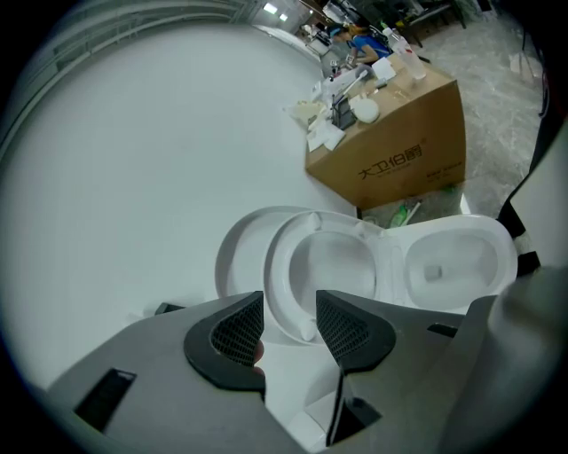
**Question:** Between the surface at column 171, row 178 and the surface at column 411, row 221, which is nearer the lens?
**Answer:** Going with the surface at column 171, row 178.

**Question:** Which is further into the scene, the surface at column 381, row 120 or the surface at column 375, row 164?
**Answer:** That's the surface at column 375, row 164.

**Question:** Can you tell how far the surface at column 321, row 165 is from the camera in cm?
**Answer:** 64.4 cm, roughly.

**Question:** How far away does the surface at column 181, row 153 sit from the point where this was shot in cm?
**Answer:** Close to 38.1 cm.

